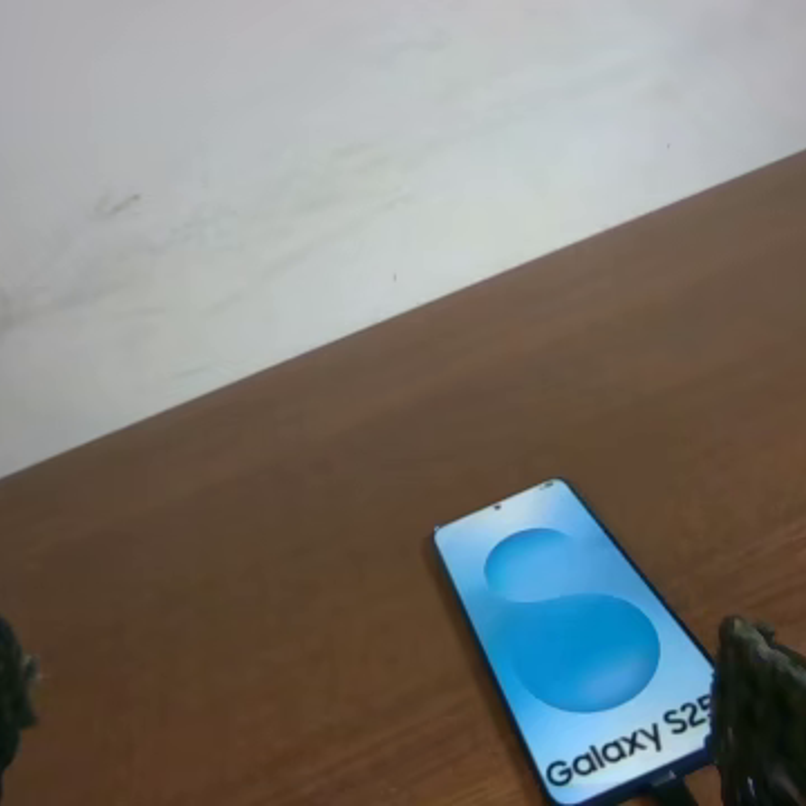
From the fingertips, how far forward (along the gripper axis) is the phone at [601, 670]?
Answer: about 5.1 in
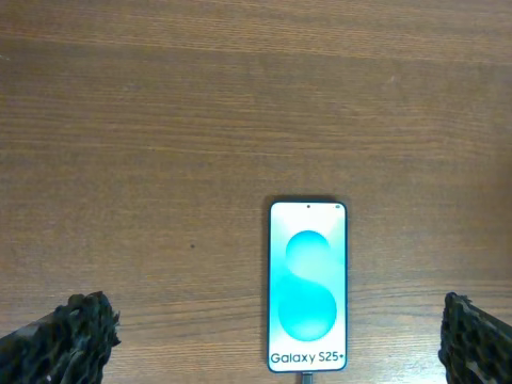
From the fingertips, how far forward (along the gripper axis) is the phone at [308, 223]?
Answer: about 8.4 in
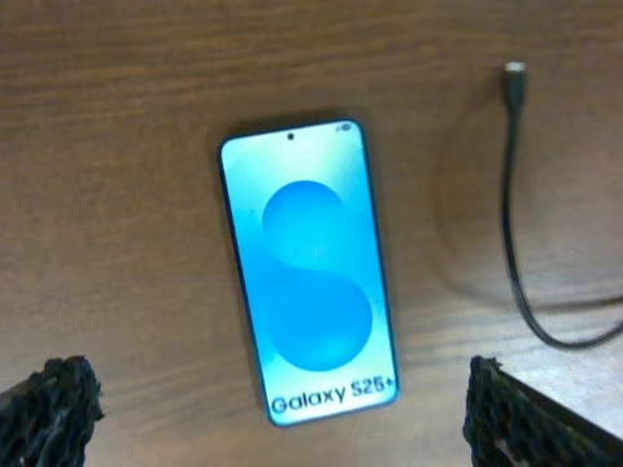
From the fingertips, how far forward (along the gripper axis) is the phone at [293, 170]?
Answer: about 5.3 in
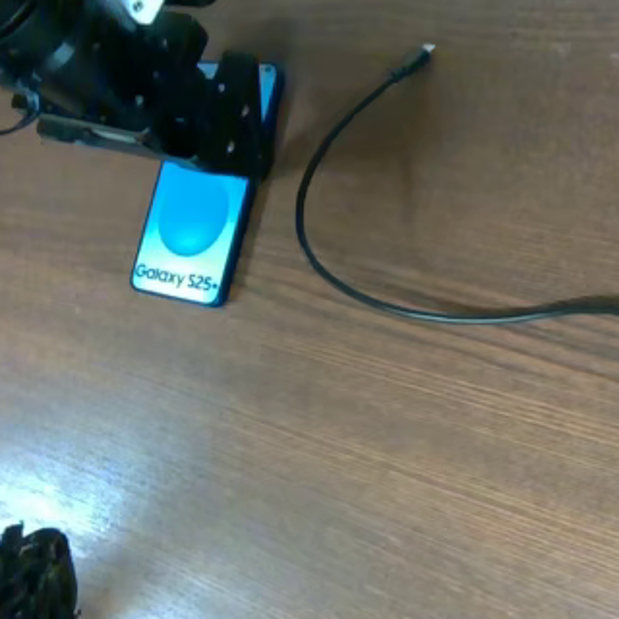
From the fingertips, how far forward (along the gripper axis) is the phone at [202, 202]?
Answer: about 12.8 in
